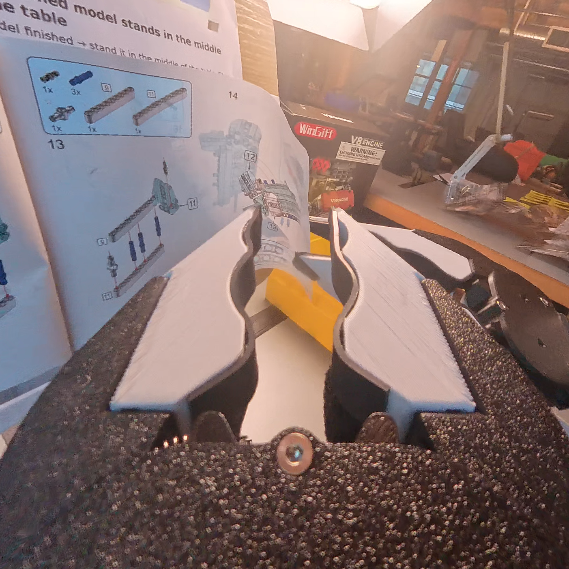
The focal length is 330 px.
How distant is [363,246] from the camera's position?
107mm

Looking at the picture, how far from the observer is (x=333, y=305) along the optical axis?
0.397 m

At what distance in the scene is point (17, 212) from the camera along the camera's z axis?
0.127 metres

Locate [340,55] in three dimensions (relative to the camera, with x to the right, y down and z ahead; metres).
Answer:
(0.085, -0.343, 0.442)

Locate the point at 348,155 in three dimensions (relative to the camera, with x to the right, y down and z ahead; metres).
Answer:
(0.108, -0.214, 0.505)

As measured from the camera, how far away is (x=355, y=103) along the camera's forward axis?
1.581 ft

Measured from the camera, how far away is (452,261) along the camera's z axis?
7.45 inches

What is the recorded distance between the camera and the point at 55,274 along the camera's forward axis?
14.6 cm

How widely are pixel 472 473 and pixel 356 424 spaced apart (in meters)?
0.312

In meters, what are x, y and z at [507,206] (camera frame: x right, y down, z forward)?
(0.436, -0.156, 0.595)

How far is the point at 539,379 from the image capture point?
0.155m

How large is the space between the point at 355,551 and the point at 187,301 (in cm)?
6.3

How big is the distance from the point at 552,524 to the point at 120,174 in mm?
182

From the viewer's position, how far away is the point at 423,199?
661mm

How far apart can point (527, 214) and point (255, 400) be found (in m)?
0.592

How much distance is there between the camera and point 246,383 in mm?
76

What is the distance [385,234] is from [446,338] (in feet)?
0.376
